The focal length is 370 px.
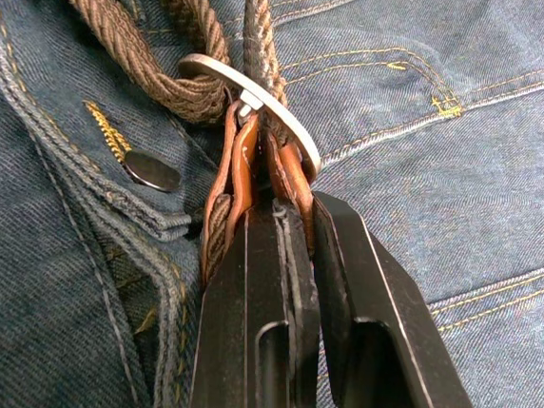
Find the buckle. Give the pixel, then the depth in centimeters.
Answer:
(252, 95), 8.8 centimeters

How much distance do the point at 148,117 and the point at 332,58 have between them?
2.94 inches

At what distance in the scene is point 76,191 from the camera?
0.082 m

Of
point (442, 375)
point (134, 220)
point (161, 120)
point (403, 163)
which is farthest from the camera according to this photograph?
point (403, 163)

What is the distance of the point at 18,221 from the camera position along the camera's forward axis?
8.6 centimetres

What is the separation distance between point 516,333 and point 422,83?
9.9 cm

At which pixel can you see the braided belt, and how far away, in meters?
(211, 39), 0.100 meters

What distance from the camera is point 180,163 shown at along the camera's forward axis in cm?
9.9

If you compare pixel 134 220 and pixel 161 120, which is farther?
pixel 161 120

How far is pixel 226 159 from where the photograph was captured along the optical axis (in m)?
0.087

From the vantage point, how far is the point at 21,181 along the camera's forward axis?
0.291ft

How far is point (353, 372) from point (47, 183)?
81mm

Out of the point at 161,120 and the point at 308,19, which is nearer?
the point at 161,120

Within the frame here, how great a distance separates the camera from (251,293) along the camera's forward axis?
6.2 cm

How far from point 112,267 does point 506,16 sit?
7.90 inches

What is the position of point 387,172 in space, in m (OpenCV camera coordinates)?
(0.040, -0.011, 0.131)

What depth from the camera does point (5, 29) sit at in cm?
8.7

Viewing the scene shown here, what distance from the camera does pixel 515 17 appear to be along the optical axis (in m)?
0.175

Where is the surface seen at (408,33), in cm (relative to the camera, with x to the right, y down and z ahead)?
(6.1, -7.6, 16.4)
